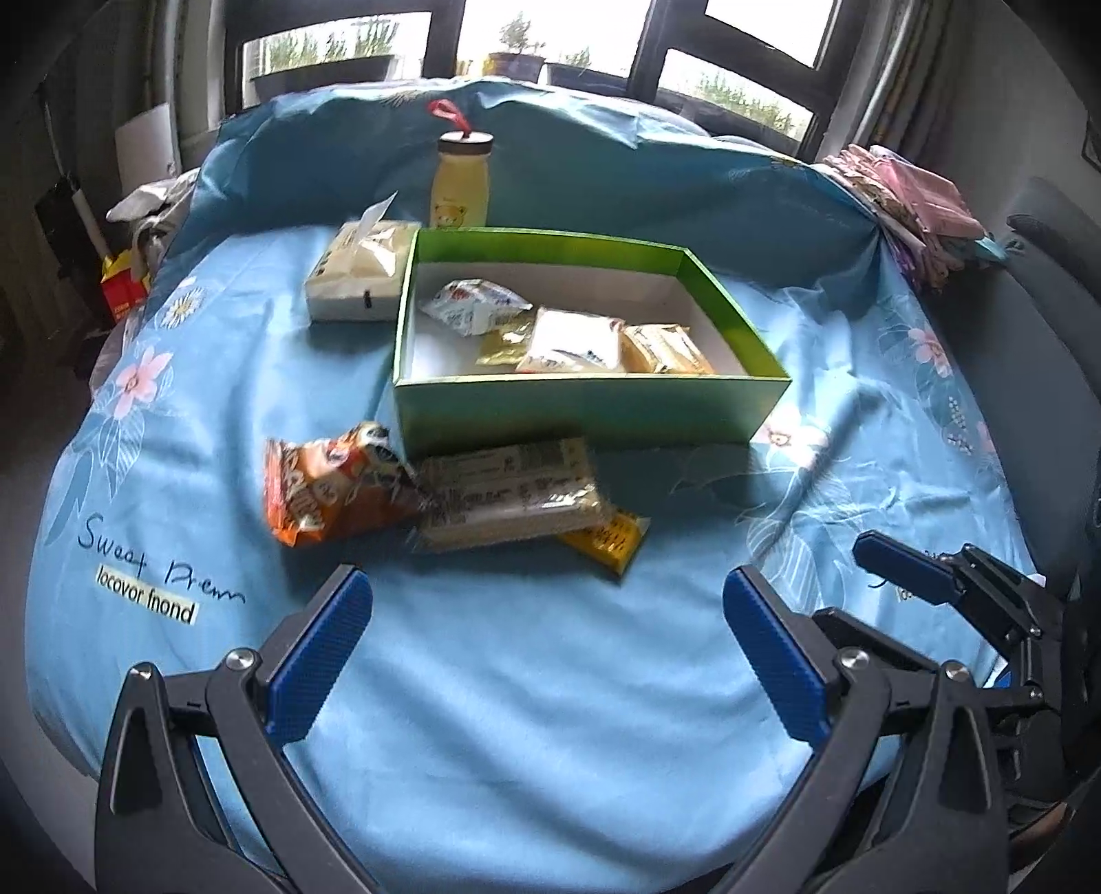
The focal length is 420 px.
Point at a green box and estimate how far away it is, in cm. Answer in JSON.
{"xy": [456, 405], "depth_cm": 22.7}
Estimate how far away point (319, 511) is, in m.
0.187
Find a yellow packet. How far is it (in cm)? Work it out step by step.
Position in the image: (613, 544)
Edges: (589, 556), (618, 509)
Size in pixels = sqrt((618 - 589)**2 + (556 - 509)**2) = 55 px
Actual size ~ 3.3 cm
Distance from the camera = focal length * actual size / size in pixels = 420 * 3.3 / 55 = 25.2 cm
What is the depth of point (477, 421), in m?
0.241
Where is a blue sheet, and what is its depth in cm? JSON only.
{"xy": [529, 721], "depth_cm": 17.4}
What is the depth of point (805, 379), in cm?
39.0
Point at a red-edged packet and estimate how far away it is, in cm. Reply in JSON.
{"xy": [345, 485], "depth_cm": 19.3}
